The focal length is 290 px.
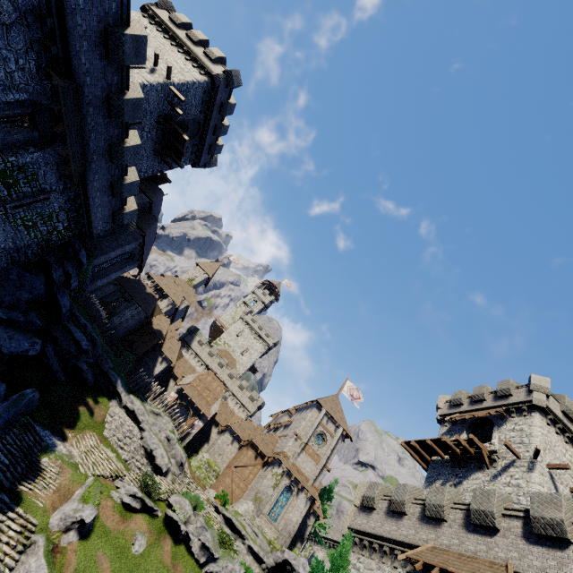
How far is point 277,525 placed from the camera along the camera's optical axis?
30906 millimetres

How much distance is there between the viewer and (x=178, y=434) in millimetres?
32562

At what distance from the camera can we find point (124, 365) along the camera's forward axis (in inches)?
1328

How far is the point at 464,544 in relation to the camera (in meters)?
14.9

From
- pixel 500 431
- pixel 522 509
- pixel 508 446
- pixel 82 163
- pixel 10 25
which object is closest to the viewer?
pixel 10 25

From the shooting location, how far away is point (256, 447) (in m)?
36.5

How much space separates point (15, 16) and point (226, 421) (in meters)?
43.5

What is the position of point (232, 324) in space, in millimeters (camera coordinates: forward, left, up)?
(71500, 13518, -9496)

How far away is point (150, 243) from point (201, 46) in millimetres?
20425

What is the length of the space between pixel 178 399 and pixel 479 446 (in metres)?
33.7

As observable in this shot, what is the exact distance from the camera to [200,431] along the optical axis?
4000cm

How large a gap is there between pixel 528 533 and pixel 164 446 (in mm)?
28223

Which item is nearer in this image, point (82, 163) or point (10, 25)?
point (10, 25)

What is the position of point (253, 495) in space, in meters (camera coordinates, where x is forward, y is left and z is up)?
(31.53, 3.60, -23.01)

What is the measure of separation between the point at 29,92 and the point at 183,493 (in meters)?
27.6

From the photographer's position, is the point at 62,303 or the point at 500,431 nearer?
the point at 62,303

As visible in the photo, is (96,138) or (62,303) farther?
(62,303)

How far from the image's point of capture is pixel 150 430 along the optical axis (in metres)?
27.9

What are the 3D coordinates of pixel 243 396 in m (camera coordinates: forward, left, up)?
(56.28, 8.53, -21.55)

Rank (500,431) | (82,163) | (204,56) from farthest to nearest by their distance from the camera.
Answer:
(204,56), (500,431), (82,163)

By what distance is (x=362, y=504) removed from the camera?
22531mm

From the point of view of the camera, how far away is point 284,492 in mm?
33031

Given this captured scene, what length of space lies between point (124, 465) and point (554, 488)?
113 ft
